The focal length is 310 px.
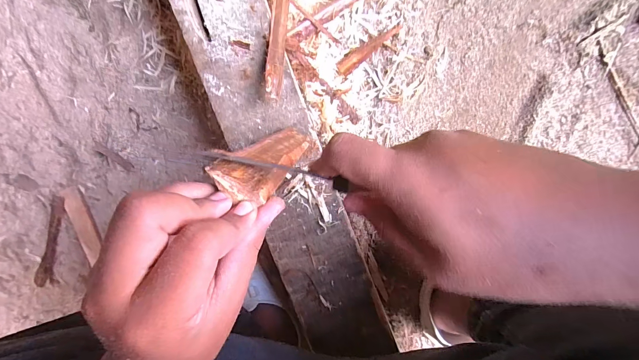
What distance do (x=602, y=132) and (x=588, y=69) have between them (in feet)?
0.335

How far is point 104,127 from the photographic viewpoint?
0.621 meters

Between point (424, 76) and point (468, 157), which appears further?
point (424, 76)

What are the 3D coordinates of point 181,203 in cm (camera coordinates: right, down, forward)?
(-6.7, 1.1, 15.1)

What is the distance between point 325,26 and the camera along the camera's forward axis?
48.0cm

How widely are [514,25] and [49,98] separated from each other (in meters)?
0.882

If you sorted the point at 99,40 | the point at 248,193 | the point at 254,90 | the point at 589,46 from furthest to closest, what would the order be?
the point at 99,40 → the point at 589,46 → the point at 254,90 → the point at 248,193

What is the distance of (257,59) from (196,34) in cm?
8.6

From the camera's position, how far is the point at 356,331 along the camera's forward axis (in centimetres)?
43.4

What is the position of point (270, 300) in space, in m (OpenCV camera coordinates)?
(-0.083, 0.204, 0.528)

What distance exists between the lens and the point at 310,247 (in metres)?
0.428

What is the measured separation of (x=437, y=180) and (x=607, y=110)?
538mm

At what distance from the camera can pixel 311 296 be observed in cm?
43.7

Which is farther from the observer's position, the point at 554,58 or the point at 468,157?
the point at 554,58

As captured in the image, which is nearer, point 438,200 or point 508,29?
point 438,200

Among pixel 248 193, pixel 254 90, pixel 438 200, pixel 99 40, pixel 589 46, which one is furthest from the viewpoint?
pixel 99 40

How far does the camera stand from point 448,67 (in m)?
0.502

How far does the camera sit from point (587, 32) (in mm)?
472

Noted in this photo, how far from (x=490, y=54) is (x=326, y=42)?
0.262 metres

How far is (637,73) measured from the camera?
0.474 meters

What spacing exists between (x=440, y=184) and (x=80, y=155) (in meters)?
0.742

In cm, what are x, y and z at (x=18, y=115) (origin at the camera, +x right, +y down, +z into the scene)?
(-64.3, -13.7, 66.3)

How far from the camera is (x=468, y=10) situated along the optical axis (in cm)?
48.9
